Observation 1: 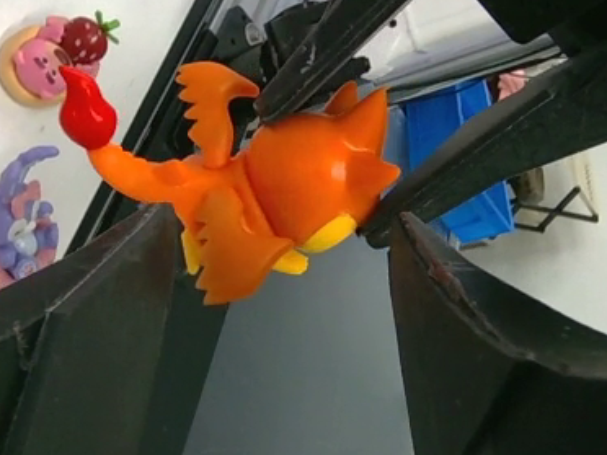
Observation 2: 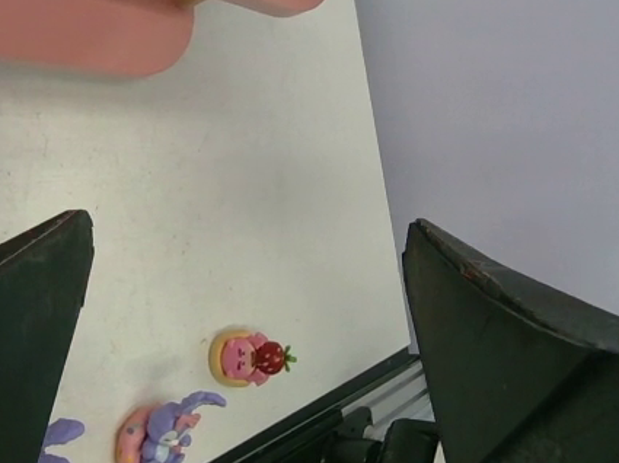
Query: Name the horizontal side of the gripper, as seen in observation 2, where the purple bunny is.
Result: left
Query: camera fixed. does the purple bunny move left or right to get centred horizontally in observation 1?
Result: right
